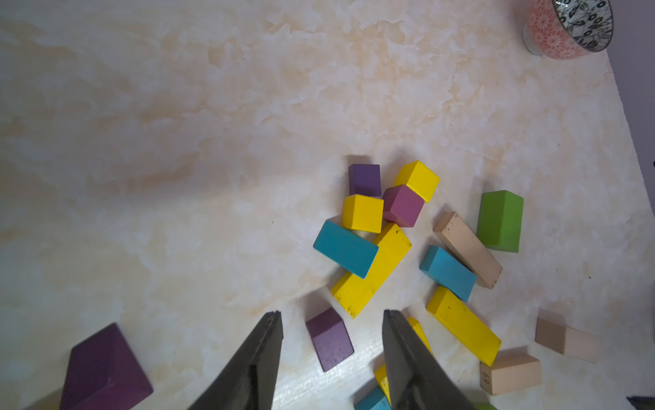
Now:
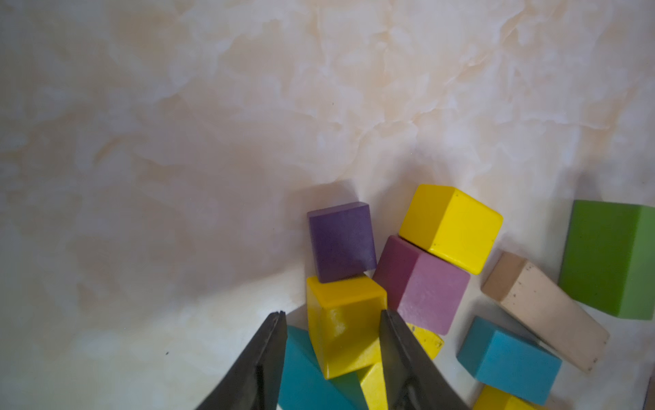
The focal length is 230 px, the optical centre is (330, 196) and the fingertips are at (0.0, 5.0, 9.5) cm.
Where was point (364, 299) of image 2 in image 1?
[373, 201]
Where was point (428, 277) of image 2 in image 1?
[404, 197]
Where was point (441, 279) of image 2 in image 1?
[410, 199]
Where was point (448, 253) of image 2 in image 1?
[414, 187]
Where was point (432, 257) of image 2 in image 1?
[406, 188]
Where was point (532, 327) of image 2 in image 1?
[459, 251]
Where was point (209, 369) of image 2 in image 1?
[291, 236]
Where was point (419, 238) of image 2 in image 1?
[401, 181]
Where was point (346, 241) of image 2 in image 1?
[366, 177]
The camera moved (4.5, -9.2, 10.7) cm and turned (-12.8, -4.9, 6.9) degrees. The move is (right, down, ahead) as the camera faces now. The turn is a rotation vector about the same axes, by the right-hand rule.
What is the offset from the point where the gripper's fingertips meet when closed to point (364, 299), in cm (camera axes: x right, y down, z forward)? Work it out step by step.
Match in image 1: (373, 201)
Lens distortion: small
With the camera's turn undone = (373, 201) rotated by (12.8, 4.9, -6.9) degrees = (392, 142)
Parallax in y = 142 - 299 = -157 px
Pixels from centre = 142 - 196 = -54 px
Depth = (focal length * move down - pixels from centre * move ahead) / parallax = (230 * (-9.2) - (-54) * 10.7) / (-157) = (-2116 - (-577.8)) / (-157) = -1538.2 / (-157) = 9.8 cm
Right of the camera ~ 1.5 cm
Down from the camera ~ 4.1 cm
Offset = (right, down, depth) - fingertips = (1.5, 4.1, 9.8) - (0.0, 5.0, 9.5) = (1.5, -0.9, 0.3) cm
Between the fingers? maybe
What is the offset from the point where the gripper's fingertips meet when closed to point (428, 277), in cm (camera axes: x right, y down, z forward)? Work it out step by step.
Match in image 1: (404, 197)
Lens distortion: small
With the camera's turn undone = (404, 197) rotated by (12.8, 4.9, -6.9) degrees = (425, 133)
Parallax in y = 133 - 277 = -144 px
Pixels from centre = 133 - 196 = -63 px
Depth = (focal length * move down - pixels from centre * move ahead) / parallax = (230 * (-9.2) - (-63) * 10.7) / (-144) = (-2116 - (-674.1)) / (-144) = -1441.9 / (-144) = 10.0 cm
Right of the camera ~ 4.3 cm
Down from the camera ~ 3.4 cm
Offset = (right, down, depth) - fingertips = (4.3, 3.4, 10.0) - (0.0, 5.0, 9.5) = (4.3, -1.6, 0.5) cm
Between the fingers? maybe
